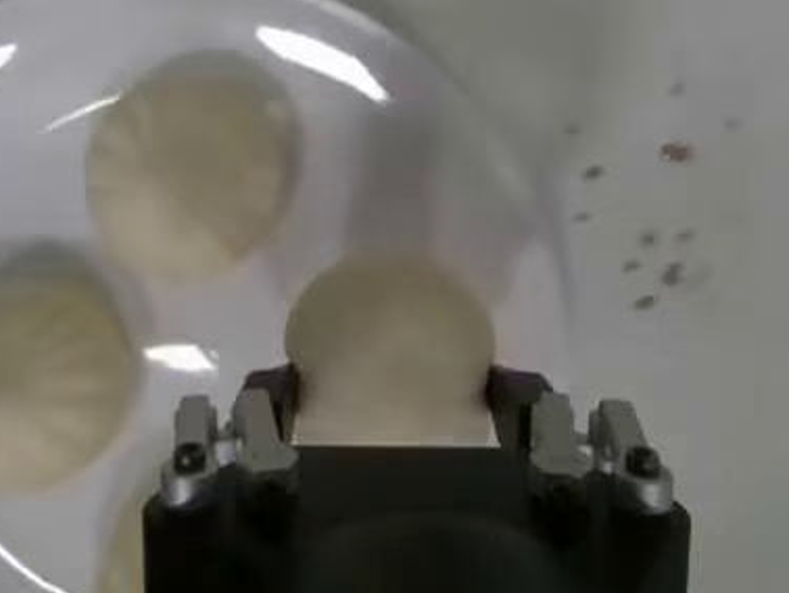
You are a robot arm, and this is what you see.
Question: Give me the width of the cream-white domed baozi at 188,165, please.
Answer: 9.6 cm

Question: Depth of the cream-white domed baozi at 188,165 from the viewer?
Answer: 32.6 cm

